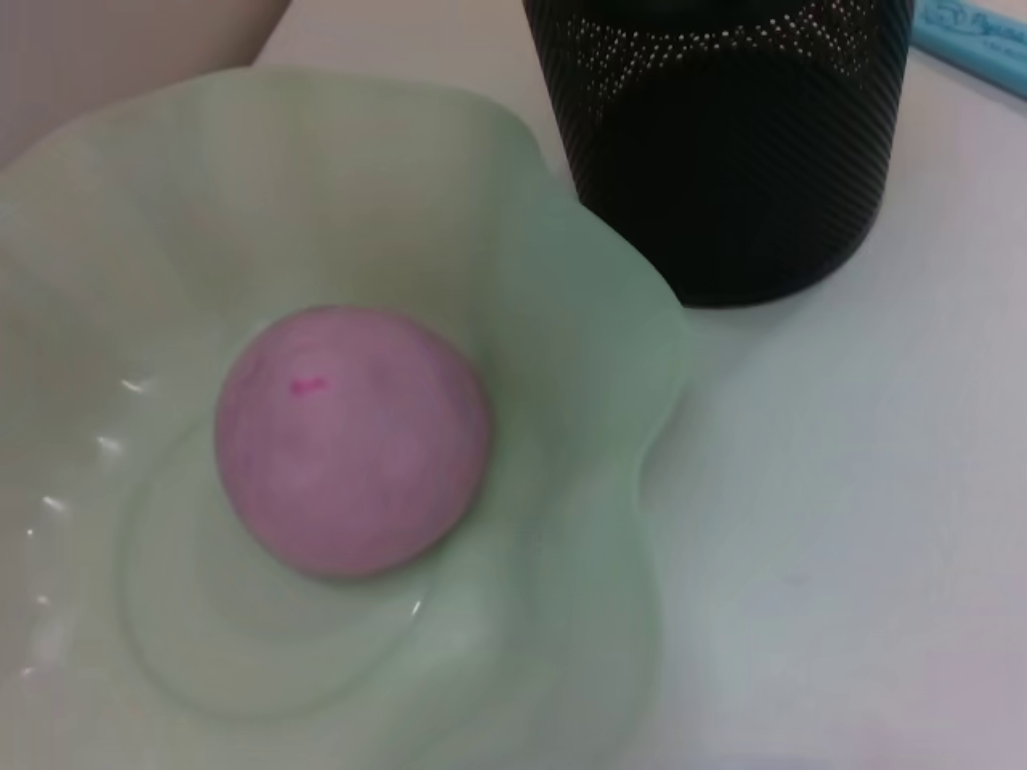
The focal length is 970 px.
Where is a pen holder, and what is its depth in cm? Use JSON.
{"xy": [722, 161], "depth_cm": 20.7}
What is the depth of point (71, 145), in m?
0.25
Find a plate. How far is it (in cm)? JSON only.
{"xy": [562, 321], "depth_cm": 21.9}
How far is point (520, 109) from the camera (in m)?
0.30
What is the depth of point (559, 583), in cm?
20.7
